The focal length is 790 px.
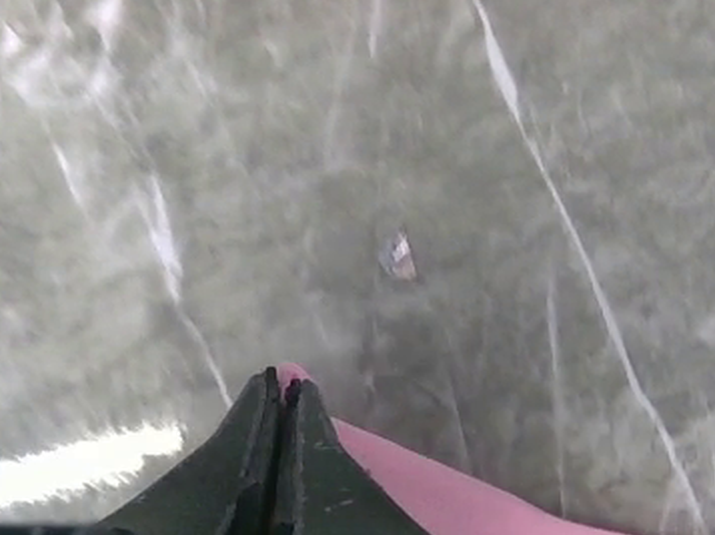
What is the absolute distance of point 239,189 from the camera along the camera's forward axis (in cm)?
19.9

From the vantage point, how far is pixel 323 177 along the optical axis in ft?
0.665

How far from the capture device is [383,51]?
211 mm

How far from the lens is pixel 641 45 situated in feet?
0.727

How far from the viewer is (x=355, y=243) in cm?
20.1

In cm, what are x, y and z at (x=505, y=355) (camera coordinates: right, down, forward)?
(3.8, 2.3, 20.2)

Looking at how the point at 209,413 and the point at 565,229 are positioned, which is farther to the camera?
the point at 565,229

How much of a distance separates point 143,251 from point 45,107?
0.045 metres

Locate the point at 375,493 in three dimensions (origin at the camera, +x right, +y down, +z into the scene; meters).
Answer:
(0.002, 0.026, 0.090)

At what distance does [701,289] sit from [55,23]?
18.3 cm

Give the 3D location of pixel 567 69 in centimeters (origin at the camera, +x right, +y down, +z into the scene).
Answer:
(5.7, -5.3, 21.7)

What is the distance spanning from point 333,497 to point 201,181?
0.412 feet

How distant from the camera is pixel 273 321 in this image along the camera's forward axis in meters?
0.195

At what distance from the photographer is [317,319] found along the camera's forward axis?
196 millimetres

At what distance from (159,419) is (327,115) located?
0.088 metres

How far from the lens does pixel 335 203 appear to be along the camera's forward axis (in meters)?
0.202

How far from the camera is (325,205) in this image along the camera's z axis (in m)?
0.202

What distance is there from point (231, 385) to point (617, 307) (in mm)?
102

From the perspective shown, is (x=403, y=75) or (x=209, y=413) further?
(x=403, y=75)

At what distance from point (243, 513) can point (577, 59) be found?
0.174 meters

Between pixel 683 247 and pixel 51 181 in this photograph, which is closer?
pixel 51 181
